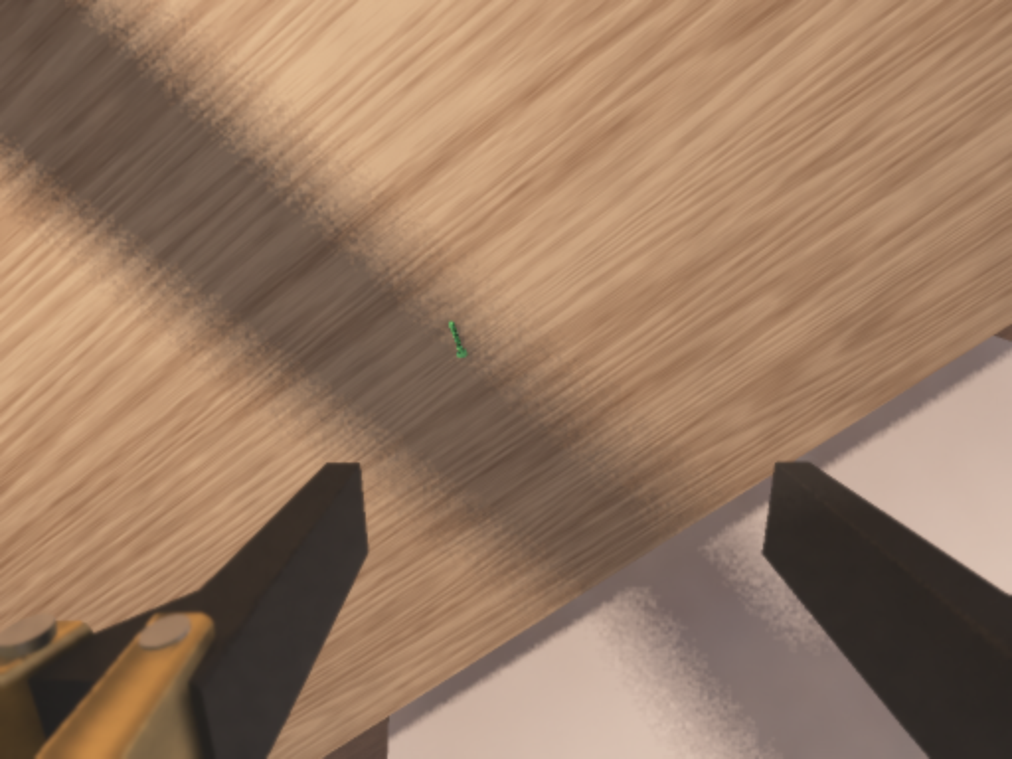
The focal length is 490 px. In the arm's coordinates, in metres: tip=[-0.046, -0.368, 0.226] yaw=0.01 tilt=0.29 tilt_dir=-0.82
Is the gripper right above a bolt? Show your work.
Bolt: pixel (457, 340)
Where the gripper would land: (457, 254)
Offset right in the image ~ -0.005 m
Offset up in the image ~ -0.059 m
Image right, in the arm's axes = (cos(yaw), sin(yaw)) = (cos(0.01), sin(0.01)) = (1.000, 0.010)
Image up, in the arm's axes = (-sin(yaw), cos(yaw)) = (-0.010, 1.000)
Move = offset right * image right + offset up * image up = -0.005 * (1.000, 0.010) + (-0.059) * (-0.010, 1.000) = (-0.004, -0.059) m
Target = tip + move = (-0.046, -0.368) + (-0.004, -0.059) = (-0.050, -0.427) m
Length of the move = sqrt((-0.004)**2 + (-0.059)**2) = 0.059 m
Lined up (within 0.02 m)? 0.059 >= 0.02, so no
